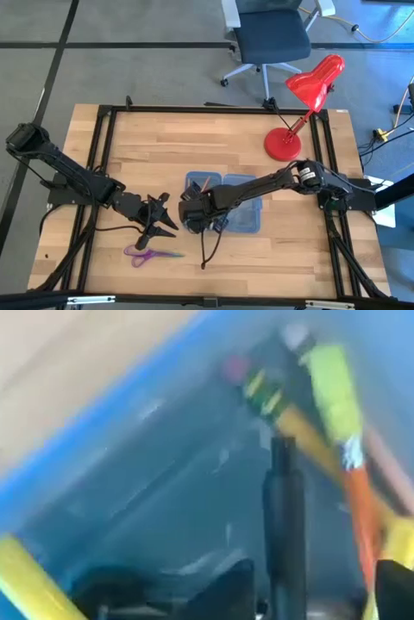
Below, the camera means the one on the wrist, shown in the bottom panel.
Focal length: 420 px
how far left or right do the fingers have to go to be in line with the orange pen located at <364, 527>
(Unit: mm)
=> 19mm right
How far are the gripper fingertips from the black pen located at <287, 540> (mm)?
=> ~14mm
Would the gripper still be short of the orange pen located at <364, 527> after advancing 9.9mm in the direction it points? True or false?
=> True
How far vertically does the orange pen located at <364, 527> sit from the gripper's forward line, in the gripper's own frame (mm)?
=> 8mm up
